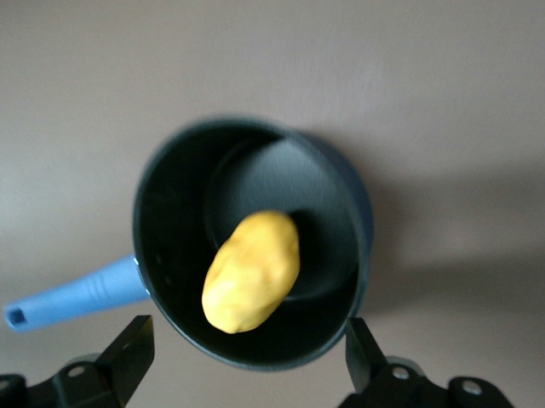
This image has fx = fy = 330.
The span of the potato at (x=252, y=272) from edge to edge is 0.056 m.
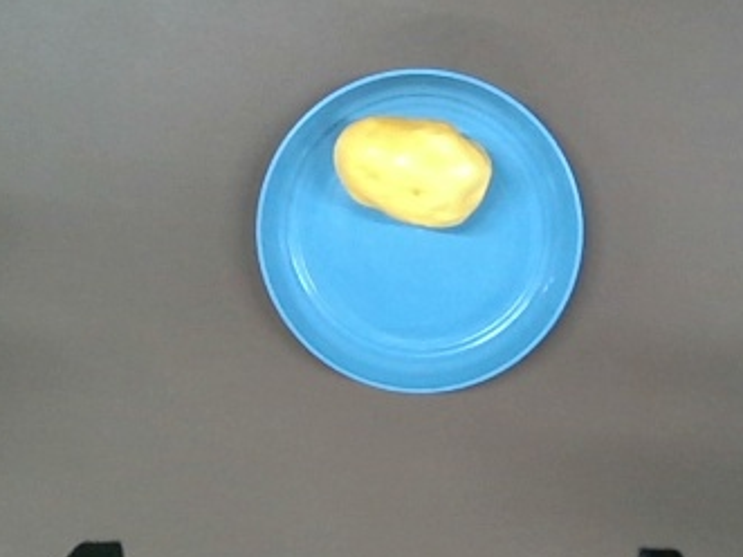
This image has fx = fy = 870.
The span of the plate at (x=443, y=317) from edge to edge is 0.201 m.
